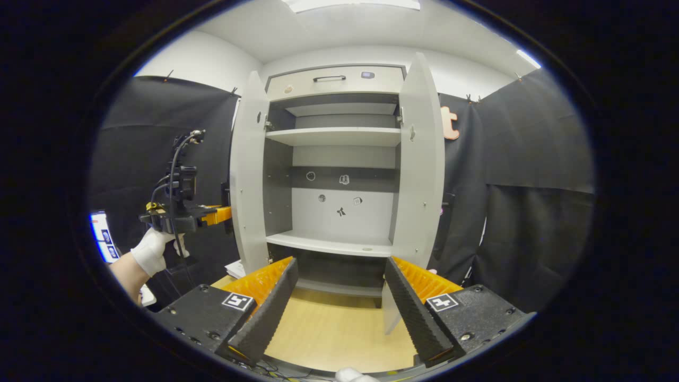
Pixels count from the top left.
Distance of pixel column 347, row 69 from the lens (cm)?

~46.3 centimeters

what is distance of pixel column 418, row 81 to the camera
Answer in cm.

~24.6 centimeters

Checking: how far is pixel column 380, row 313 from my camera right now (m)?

~0.576 meters

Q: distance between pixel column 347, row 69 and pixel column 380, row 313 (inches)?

~45.2 inches

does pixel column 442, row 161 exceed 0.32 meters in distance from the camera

Nope

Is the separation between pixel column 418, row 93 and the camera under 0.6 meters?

Yep

